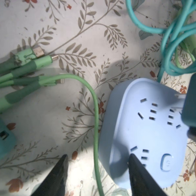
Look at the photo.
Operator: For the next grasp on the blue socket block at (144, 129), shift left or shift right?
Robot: right
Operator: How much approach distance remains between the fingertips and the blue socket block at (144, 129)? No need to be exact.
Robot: 2 cm
